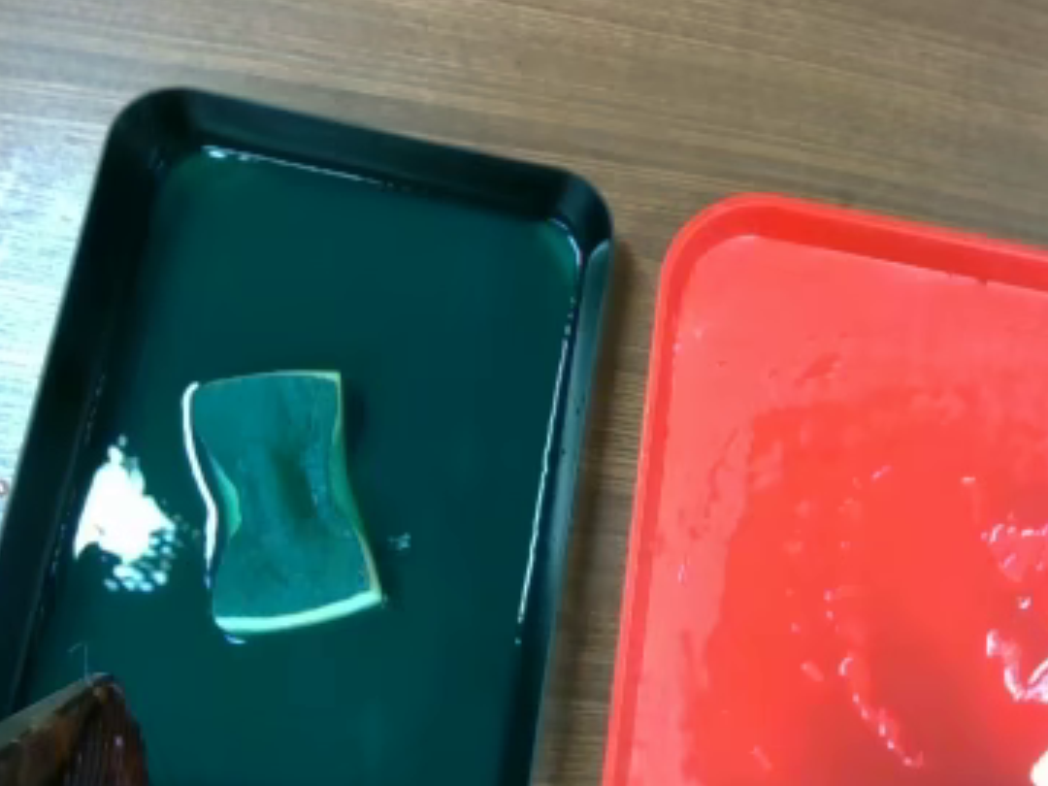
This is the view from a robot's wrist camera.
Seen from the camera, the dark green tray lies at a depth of 0.383 m.
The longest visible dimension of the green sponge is 0.094 m.
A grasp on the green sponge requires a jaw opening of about 0.053 m.
